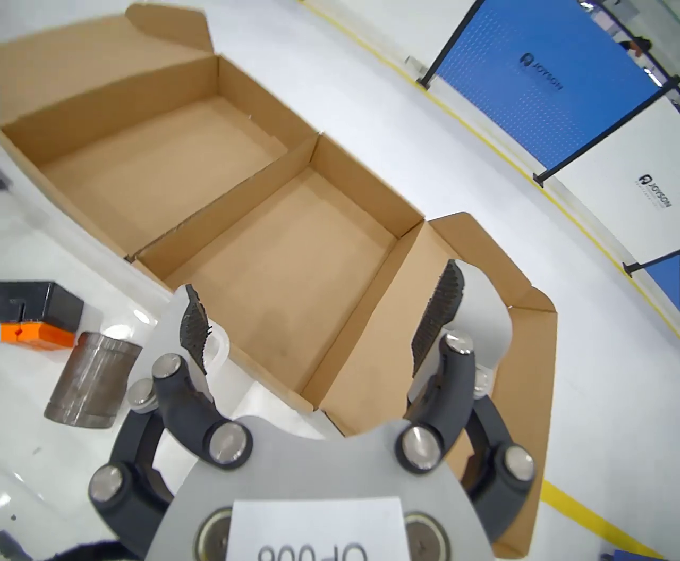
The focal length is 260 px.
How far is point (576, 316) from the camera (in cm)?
153.7
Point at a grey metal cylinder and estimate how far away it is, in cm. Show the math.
Location: (88, 394)
Edge pixels: (75, 426), (111, 338)
Size in pixels = √((111 - 75)² + (426 - 338)²) = 95 px
Physical size ≈ 6.8 cm
Distance from the camera = focal length × physical size / size in pixels = 260 × 6.8 / 95 = 18.6 cm
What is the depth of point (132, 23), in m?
0.420
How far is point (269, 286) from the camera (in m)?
0.323
